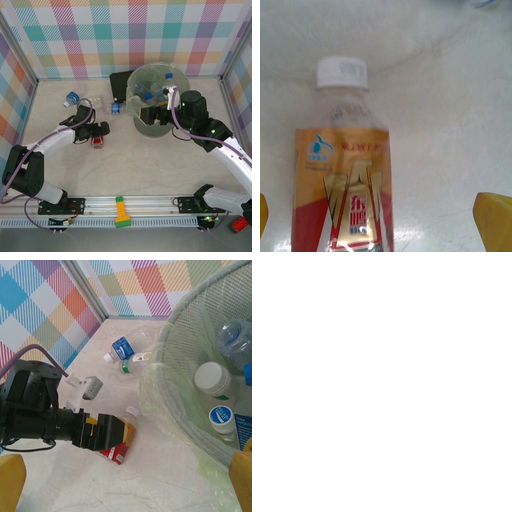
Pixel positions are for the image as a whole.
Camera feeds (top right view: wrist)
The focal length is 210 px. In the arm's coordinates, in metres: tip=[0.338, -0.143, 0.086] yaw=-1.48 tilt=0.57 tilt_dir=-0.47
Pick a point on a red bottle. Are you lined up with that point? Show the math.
Red bottle: at (342, 193)
Spot straight below the gripper: (361, 196)
Offset right in the picture ≈ -0.010 m
Offset up in the picture ≈ 0.002 m
Picture right, in the arm's axes = (cos(yaw), sin(yaw)) = (cos(-1.48), sin(-1.48)) = (0.091, -0.996)
Picture up, in the arm's axes = (-sin(yaw), cos(yaw)) = (0.996, 0.091)
Move = offset right * picture right + offset up * picture up = -0.010 * (0.091, -0.996) + 0.002 * (0.996, 0.091) = (0.001, 0.010) m
Goal = tip + move = (0.338, -0.143) + (0.001, 0.010) = (0.339, -0.133) m
Length of the move = sqrt(0.001^2 + 0.010^2) = 0.010 m
Lined up (within 0.02 m)? 0.010 < 0.02, so yes
